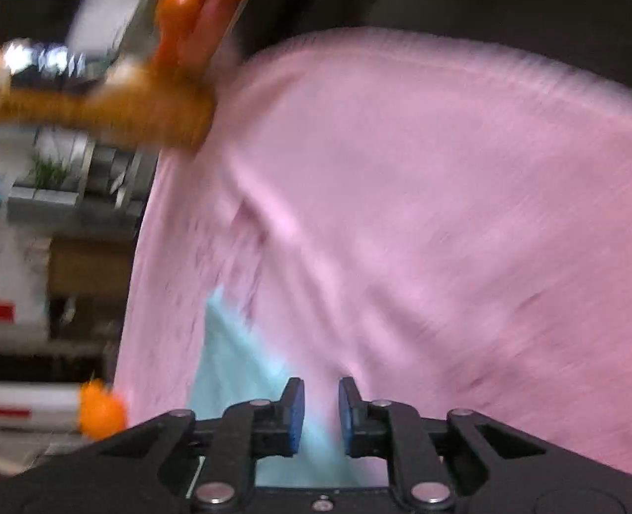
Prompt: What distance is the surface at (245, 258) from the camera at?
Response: It's about 25.6cm away.

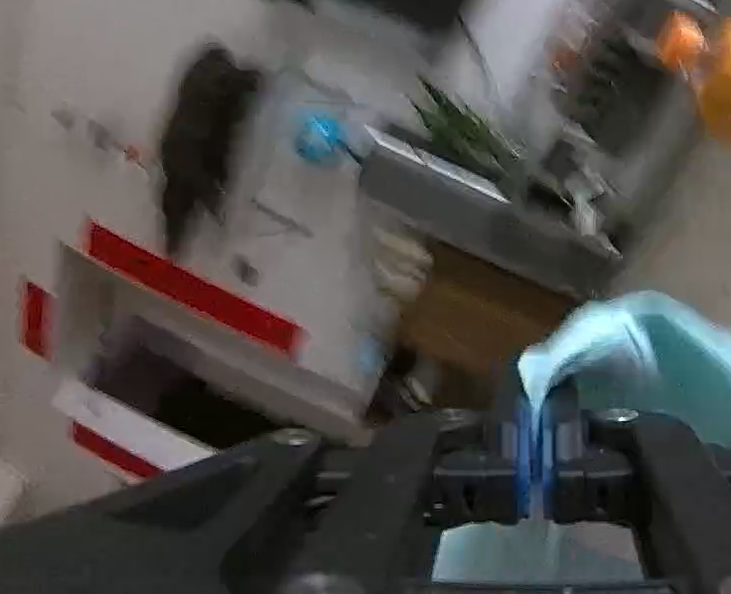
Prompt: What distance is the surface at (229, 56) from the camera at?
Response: It's about 245.1cm away.

